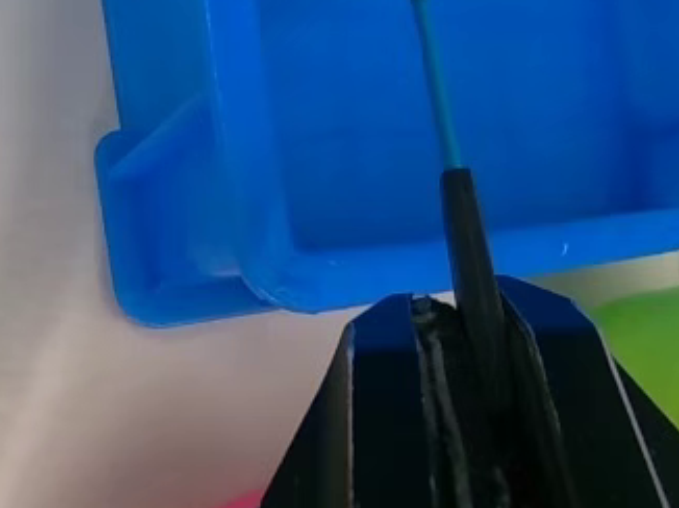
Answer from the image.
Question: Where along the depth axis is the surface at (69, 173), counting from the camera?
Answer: 19.6 cm

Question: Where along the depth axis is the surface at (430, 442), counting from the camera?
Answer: 6.2 cm

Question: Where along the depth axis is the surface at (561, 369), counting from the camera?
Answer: 6.7 cm

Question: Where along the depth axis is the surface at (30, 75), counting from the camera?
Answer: 19.4 cm

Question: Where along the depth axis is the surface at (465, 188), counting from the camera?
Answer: 10.0 cm

